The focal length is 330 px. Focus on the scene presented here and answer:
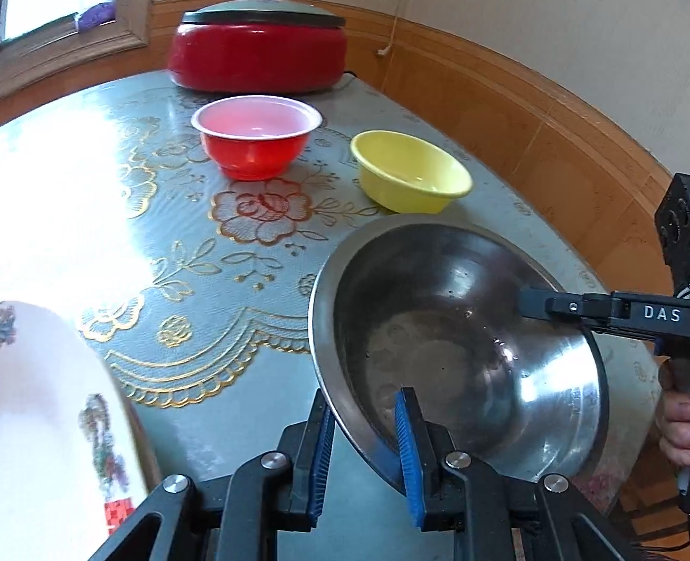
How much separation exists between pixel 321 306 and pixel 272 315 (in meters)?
0.08

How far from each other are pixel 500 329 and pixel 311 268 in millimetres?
137

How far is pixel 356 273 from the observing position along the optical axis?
0.16 metres

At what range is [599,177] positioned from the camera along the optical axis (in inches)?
29.38

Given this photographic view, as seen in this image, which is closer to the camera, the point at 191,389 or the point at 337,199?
the point at 191,389

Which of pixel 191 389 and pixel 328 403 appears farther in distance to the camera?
pixel 191 389

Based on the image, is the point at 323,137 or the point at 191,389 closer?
the point at 191,389

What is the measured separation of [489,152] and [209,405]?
1.24 meters

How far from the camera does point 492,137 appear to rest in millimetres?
1047

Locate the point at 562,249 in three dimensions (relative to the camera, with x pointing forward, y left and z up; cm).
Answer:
(35.0, -27.8, 4.7)

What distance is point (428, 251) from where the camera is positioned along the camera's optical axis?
0.19m

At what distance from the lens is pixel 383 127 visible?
17.90 inches

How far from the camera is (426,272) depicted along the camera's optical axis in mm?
192

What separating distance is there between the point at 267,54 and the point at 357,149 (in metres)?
0.28

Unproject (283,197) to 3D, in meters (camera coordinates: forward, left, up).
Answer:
(0.285, 0.056, 0.076)

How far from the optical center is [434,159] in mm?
327

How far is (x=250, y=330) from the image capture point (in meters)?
0.19

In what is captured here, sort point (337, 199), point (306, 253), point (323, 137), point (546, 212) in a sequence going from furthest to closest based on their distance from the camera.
point (546, 212), point (323, 137), point (337, 199), point (306, 253)

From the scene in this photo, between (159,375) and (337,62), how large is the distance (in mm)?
539

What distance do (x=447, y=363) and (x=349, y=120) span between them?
0.40 metres

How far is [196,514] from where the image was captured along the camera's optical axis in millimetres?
57

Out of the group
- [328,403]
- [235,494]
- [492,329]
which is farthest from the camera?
[492,329]

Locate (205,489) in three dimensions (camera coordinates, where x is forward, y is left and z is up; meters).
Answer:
(0.064, 0.037, -0.052)
